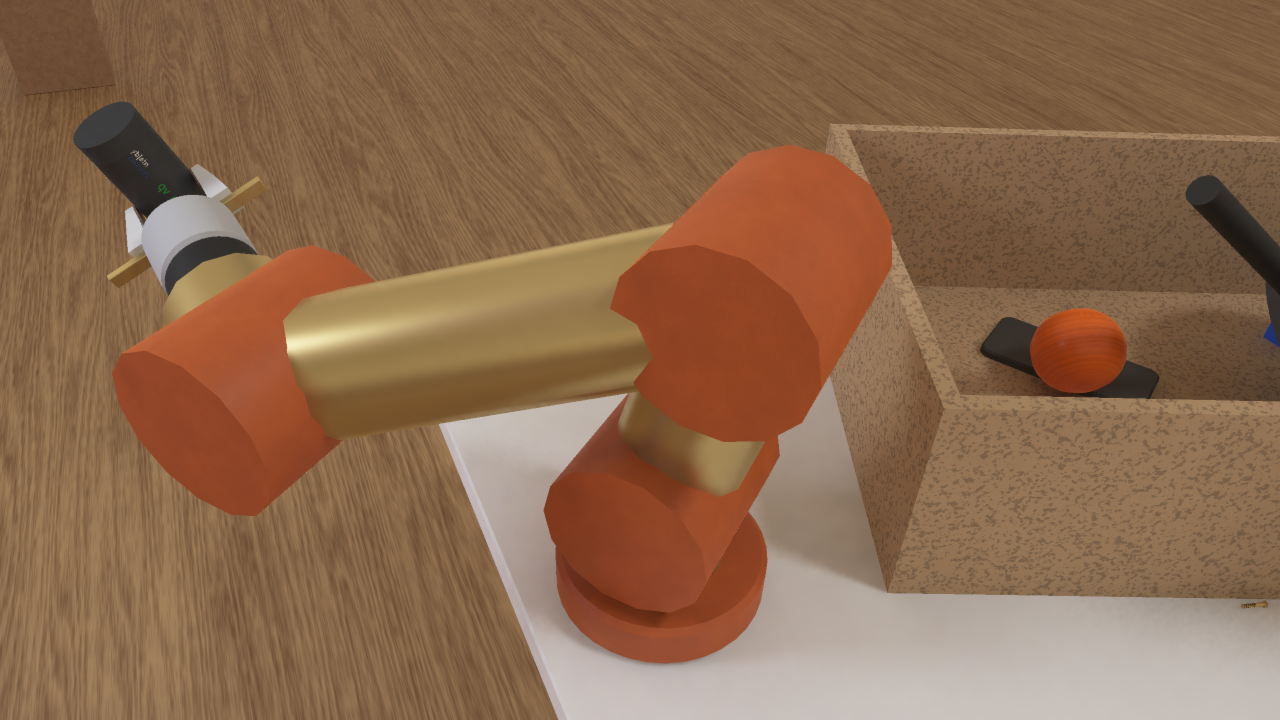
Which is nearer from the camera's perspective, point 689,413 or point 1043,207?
point 689,413

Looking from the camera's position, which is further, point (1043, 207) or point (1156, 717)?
point (1043, 207)

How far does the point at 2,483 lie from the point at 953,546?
160.7cm

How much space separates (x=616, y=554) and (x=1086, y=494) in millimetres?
300

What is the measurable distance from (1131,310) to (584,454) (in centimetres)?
65.4

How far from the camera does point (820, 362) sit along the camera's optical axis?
41.7cm

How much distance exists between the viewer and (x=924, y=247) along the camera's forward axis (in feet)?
3.050

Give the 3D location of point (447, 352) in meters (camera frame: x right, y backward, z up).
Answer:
(-0.098, -0.475, 0.004)

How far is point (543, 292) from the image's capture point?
18.38 inches

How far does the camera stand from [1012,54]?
3.403m

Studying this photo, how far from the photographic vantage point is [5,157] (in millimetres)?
2512

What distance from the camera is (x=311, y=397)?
1.625 feet

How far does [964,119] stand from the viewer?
2.924m

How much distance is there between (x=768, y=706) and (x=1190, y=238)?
0.669 metres

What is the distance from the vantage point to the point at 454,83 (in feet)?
9.898

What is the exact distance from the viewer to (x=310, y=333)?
1.622ft

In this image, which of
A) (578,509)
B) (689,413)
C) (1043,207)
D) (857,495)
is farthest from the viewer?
(1043,207)

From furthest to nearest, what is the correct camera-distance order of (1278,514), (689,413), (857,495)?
(857,495) > (1278,514) > (689,413)

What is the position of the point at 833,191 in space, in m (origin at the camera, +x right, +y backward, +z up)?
(0.097, -0.468, 0.084)

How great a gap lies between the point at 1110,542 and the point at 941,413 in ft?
0.576

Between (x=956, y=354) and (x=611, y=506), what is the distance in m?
0.459

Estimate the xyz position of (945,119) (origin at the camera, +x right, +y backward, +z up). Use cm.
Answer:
(95.3, -292.0, 75.0)

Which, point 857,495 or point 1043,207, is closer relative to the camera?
point 857,495
